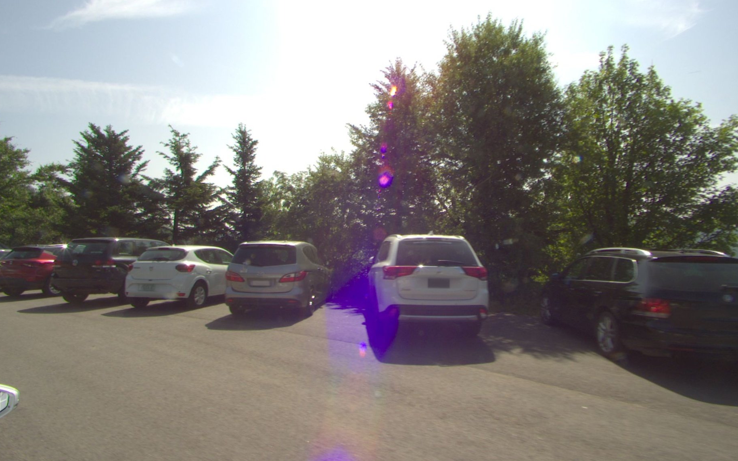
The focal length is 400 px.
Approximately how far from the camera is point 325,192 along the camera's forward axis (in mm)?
14663

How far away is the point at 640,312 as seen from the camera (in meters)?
4.79

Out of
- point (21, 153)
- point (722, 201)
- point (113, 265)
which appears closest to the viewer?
point (113, 265)

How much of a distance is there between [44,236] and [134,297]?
16.6m

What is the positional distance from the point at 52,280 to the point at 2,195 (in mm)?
18636

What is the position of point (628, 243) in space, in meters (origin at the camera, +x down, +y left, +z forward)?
(0.40, -8.55, 13.01)

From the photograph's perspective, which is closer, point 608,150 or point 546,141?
point 546,141

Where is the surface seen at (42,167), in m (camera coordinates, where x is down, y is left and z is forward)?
(-3.87, 20.98, 25.52)

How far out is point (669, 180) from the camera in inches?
542

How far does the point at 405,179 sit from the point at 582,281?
282 inches

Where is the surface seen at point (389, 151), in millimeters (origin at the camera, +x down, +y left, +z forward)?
(-2843, -760, 14960)

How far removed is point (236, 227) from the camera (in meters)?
25.2

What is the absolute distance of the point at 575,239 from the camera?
511 inches

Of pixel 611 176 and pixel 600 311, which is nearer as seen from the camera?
pixel 600 311

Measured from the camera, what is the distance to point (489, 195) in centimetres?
1265

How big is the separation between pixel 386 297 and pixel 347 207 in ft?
28.4

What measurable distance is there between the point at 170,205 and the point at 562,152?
20.8 m

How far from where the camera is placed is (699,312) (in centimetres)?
457

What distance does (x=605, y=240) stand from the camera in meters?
15.0

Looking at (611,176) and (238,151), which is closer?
(611,176)

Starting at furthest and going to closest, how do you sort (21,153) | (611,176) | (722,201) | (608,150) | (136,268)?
1. (21,153)
2. (608,150)
3. (611,176)
4. (722,201)
5. (136,268)

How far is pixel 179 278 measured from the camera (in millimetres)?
9099

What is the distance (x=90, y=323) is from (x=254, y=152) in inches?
706
